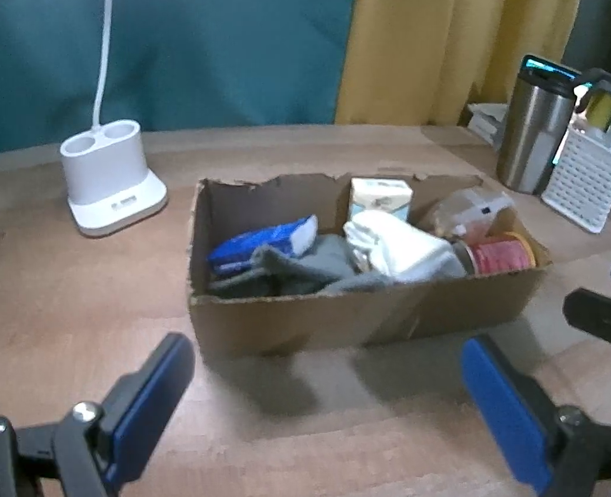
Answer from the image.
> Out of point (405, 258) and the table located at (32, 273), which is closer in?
point (405, 258)
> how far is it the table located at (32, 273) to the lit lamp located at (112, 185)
124 millimetres
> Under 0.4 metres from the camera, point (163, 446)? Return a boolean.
true
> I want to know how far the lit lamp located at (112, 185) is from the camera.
335 millimetres
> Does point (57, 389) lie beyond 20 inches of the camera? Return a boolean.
false
